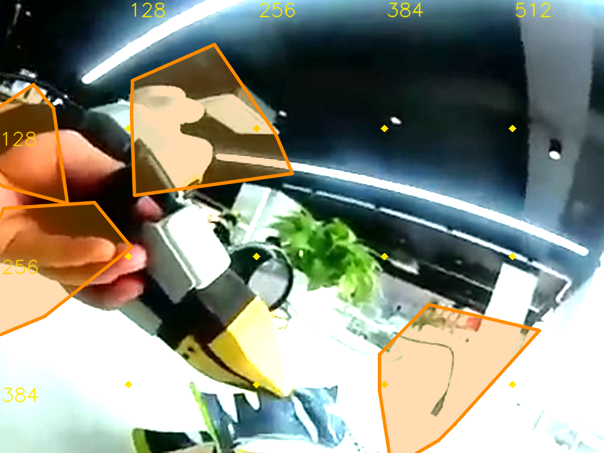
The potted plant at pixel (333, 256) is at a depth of 93.5 centimeters.
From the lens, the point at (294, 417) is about 14.4 centimeters away.
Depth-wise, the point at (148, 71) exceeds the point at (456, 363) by 298.6 centimeters.
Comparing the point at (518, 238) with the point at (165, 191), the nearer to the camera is the point at (165, 191).
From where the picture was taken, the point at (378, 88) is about 297.8 centimeters away.
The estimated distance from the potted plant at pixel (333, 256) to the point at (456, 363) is 62.2 centimeters.
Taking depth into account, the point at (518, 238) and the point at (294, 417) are 503.8 centimeters apart.
